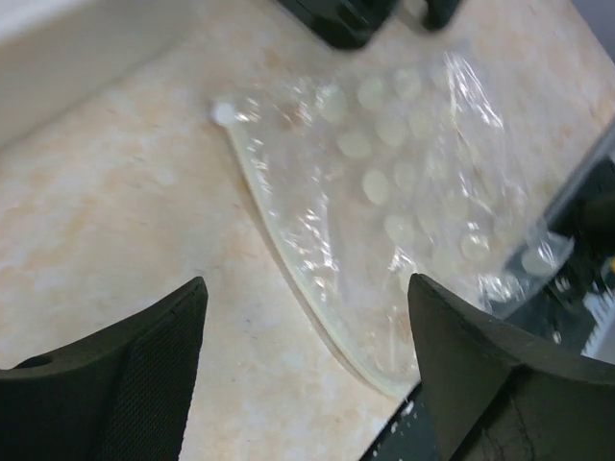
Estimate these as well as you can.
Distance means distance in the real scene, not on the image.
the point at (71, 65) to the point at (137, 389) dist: 199 mm
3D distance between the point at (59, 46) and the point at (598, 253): 481 mm
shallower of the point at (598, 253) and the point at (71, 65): the point at (71, 65)
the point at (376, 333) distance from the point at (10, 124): 277 mm
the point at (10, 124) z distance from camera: 227 mm
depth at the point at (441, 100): 404 mm
